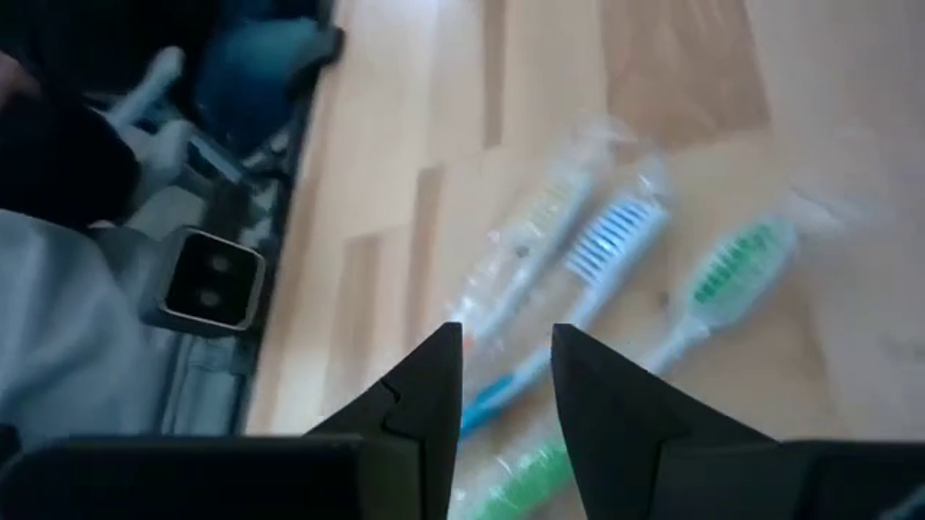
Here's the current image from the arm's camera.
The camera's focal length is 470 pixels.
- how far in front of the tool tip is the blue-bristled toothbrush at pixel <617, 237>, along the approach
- The remaining forward travel before the fingers are even with the blue-bristled toothbrush at pixel <617, 237> is 1.6 inches.
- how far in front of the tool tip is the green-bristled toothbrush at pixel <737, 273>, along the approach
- The remaining forward travel before the fingers are even with the green-bristled toothbrush at pixel <737, 273> is 0.5 inches.
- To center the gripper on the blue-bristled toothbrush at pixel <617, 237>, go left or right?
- Relative to the gripper, the blue-bristled toothbrush at pixel <617, 237> is on the right.
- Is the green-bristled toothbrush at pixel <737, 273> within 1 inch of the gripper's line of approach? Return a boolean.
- false
